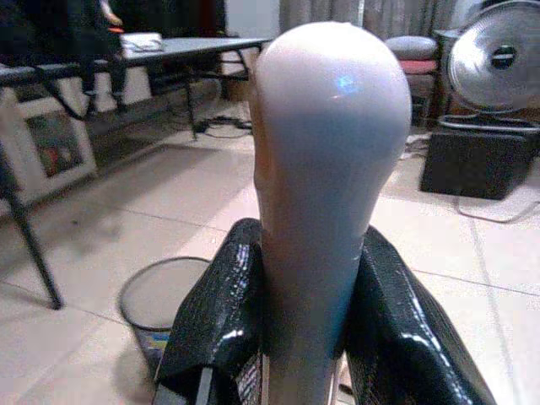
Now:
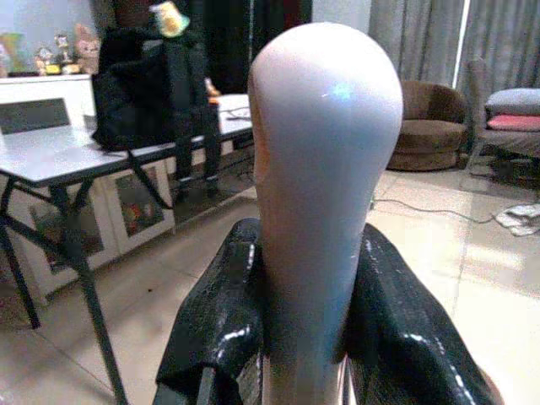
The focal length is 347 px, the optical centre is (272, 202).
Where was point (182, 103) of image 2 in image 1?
[80, 20]
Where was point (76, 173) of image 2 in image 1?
out of view
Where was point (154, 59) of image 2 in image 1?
out of view
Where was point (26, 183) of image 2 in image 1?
out of view
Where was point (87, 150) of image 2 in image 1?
out of view
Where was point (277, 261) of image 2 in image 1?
on the gripper
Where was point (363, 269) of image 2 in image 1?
on the gripper
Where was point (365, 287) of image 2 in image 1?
on the gripper
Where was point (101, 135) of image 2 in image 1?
[0, 52]
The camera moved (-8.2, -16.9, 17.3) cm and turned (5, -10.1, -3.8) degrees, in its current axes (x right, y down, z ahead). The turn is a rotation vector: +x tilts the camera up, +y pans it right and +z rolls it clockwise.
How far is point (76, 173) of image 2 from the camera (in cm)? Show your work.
Match in image 1: out of view, so can't triangulate
Depth by eye ≈ 67.9 cm
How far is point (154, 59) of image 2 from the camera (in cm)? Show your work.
Match in image 1: out of view, so can't triangulate
Depth by eye ≈ 71.6 cm
